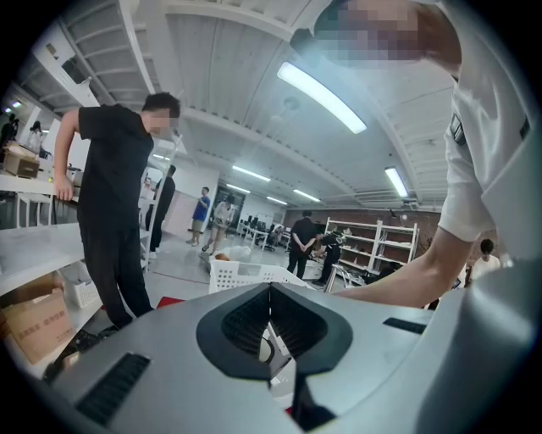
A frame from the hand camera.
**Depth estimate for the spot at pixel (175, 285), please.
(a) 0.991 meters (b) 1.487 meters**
b

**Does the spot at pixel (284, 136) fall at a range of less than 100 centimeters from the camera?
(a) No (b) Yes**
a

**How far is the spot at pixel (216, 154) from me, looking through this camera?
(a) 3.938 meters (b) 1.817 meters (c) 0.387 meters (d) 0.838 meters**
a

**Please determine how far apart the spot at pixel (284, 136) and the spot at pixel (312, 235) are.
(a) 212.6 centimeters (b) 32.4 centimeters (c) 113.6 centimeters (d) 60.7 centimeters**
a

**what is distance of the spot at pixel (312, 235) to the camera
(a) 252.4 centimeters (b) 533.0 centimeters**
a

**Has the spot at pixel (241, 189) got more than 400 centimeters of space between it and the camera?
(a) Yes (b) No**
a

